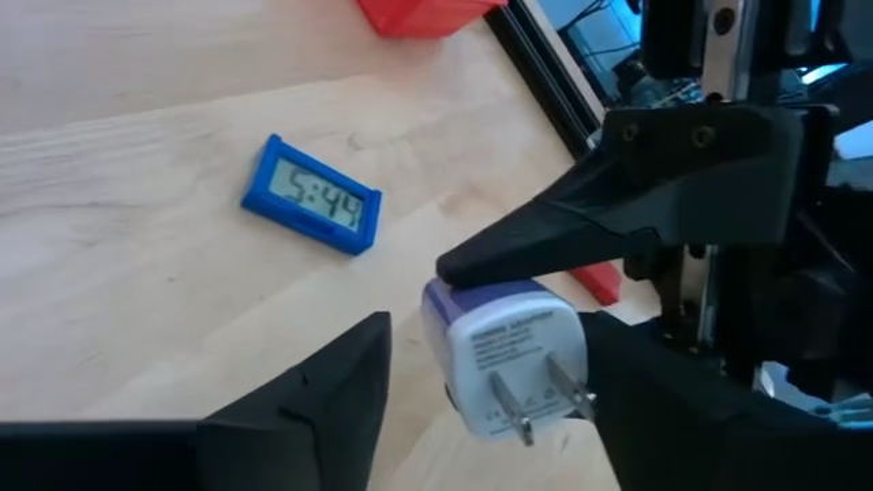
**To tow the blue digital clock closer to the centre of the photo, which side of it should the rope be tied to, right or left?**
Right.

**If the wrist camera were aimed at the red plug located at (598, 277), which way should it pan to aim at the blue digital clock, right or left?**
Left.

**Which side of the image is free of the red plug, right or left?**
Left.

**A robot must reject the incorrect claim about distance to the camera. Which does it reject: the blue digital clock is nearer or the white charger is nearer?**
The blue digital clock is nearer.

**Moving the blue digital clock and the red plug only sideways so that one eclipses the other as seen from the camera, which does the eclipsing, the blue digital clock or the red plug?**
The blue digital clock.

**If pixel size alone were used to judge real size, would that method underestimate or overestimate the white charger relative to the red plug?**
Overestimate.

